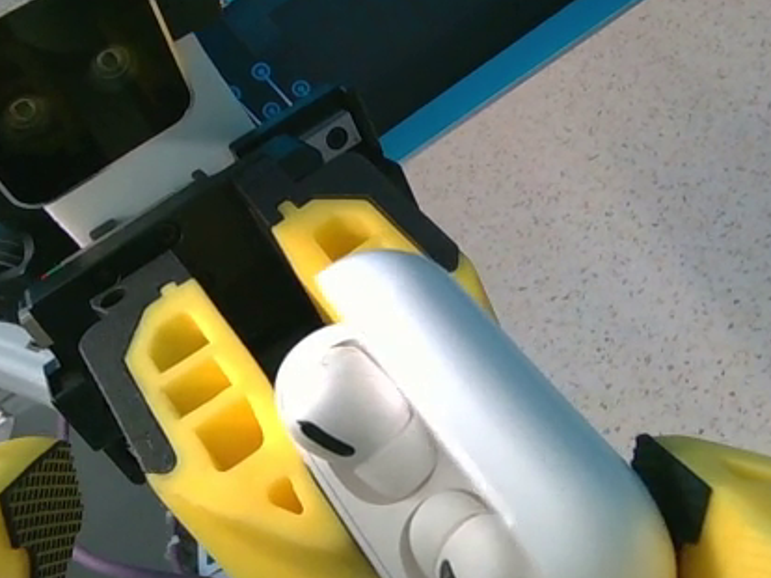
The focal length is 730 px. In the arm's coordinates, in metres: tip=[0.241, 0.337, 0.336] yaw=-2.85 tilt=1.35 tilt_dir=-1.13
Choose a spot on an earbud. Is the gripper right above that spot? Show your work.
Earbud: pixel (343, 411)
Where the gripper would land: (376, 493)
Error right in the image ~ -0.001 m
Error up in the image ~ 0.009 m
Image right, in the arm's axes = (cos(yaw), sin(yaw)) = (cos(-2.85), sin(-2.85)) = (-0.958, -0.287)
Image up, in the arm's axes = (-sin(yaw), cos(yaw)) = (0.287, -0.958)
Move = error right * image right + error up * image up = -0.001 * (-0.958, -0.287) + 0.009 * (0.287, -0.958) = (0.004, -0.008) m
Target = tip + move = (0.241, 0.337) + (0.004, -0.008) = (0.245, 0.329) m
Distance to move = sqrt(0.004**2 + (-0.008)**2) = 0.009 m
Lined up (within 0.02 m)? 0.009 < 0.02, so yes
